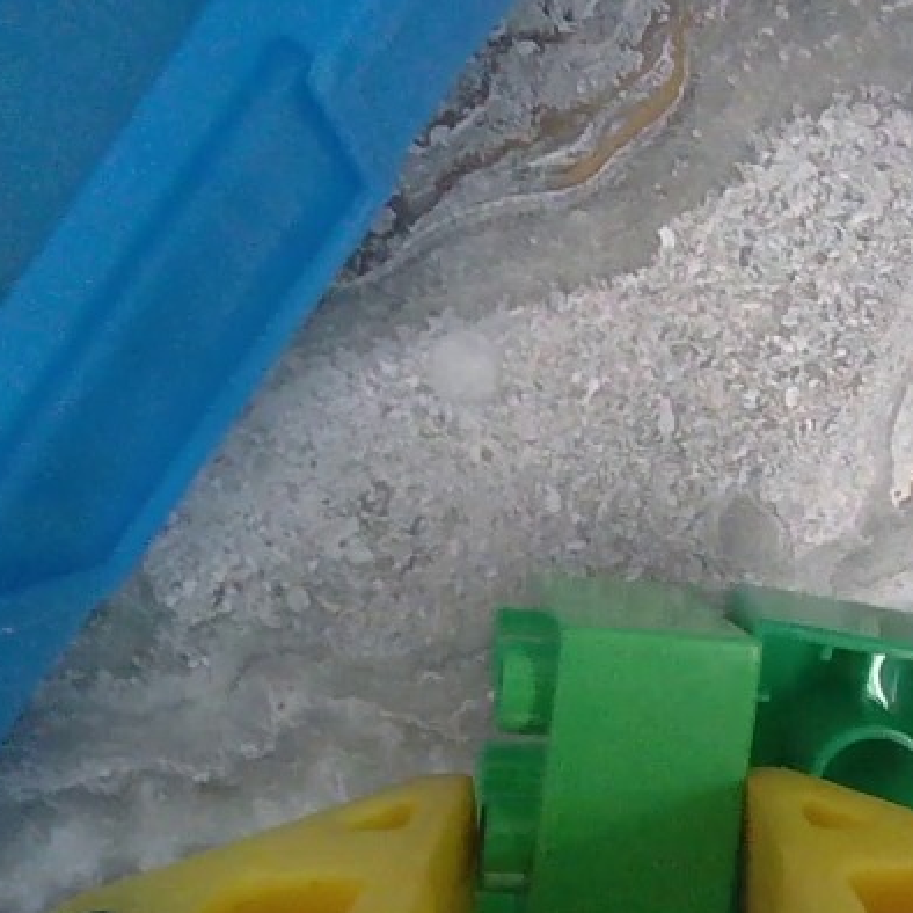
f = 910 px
<question>Is it the bin at (140, 341) or the green lego at (636, 784) that's closer to the gripper fingers? Format: JSON</question>
<answer>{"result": "green lego"}</answer>
